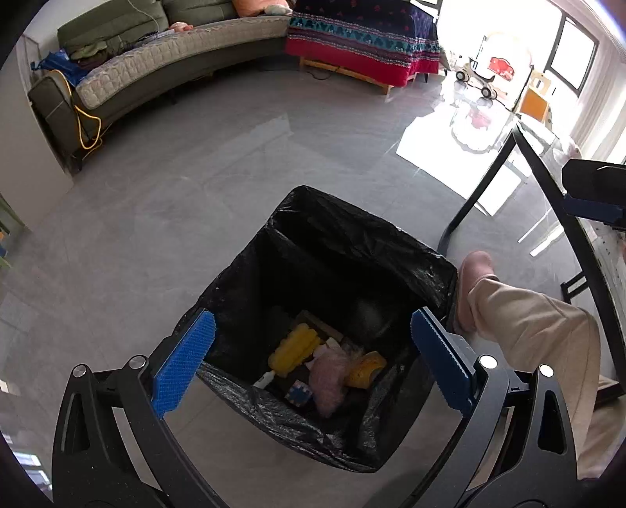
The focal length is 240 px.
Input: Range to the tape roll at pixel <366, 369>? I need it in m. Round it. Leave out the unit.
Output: 0.39
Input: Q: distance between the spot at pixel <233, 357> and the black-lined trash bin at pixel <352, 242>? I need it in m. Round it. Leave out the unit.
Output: 0.27
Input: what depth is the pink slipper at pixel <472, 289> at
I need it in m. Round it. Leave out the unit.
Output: 0.49
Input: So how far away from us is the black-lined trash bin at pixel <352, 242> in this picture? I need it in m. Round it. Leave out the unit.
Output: 0.40
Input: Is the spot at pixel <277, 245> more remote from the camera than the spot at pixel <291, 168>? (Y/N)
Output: N
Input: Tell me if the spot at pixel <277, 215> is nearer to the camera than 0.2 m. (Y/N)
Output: N
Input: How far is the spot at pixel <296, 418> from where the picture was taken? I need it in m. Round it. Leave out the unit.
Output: 0.25
